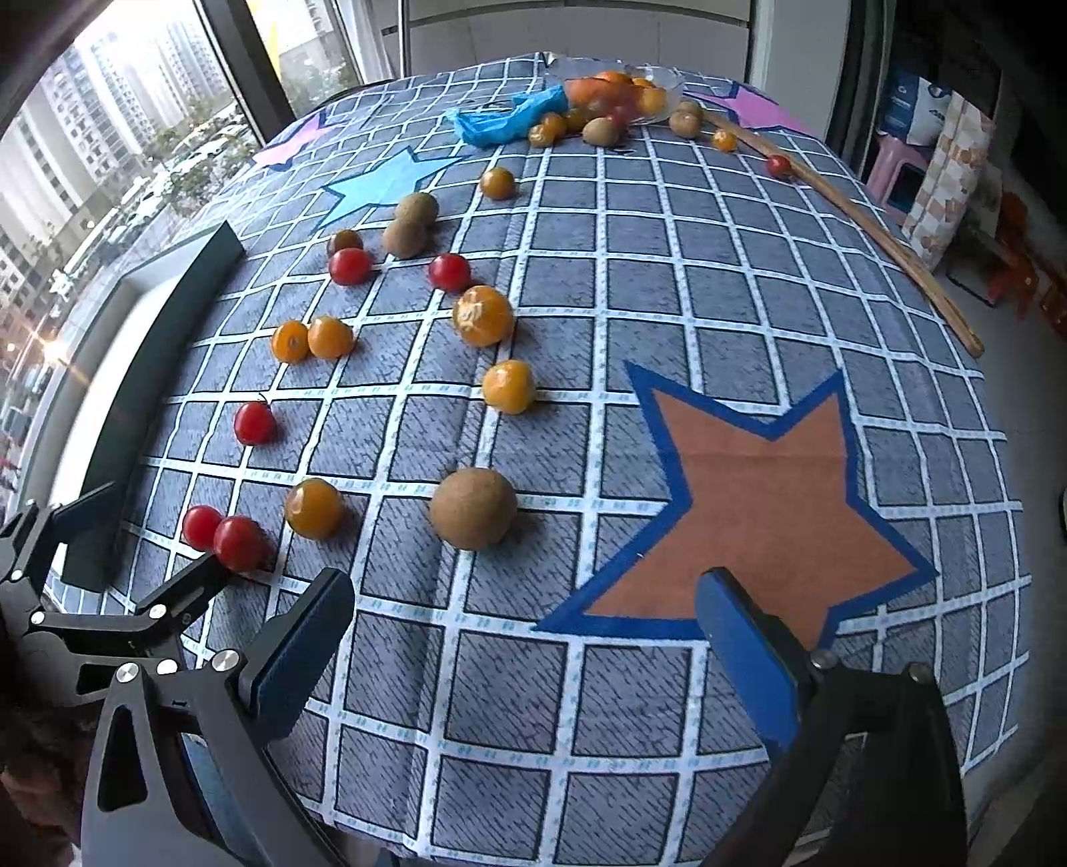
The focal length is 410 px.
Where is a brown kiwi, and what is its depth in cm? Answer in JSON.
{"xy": [472, 509], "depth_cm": 12.0}
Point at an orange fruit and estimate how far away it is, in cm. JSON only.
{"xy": [314, 509], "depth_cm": 13.0}
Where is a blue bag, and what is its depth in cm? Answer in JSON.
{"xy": [497, 124], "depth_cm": 24.1}
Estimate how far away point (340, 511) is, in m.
0.138
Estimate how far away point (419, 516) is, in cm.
14.0
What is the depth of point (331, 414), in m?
0.165
